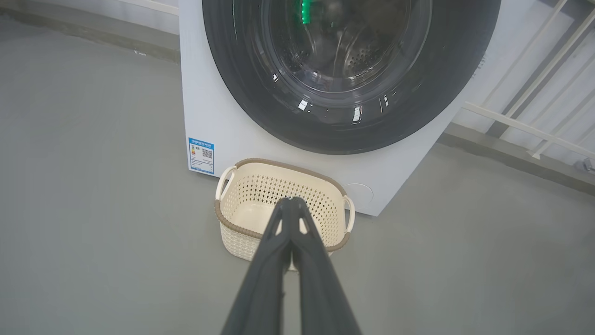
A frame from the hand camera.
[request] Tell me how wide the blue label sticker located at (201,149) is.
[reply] 6.7 centimeters
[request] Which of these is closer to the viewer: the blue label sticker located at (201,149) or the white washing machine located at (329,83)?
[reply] the white washing machine
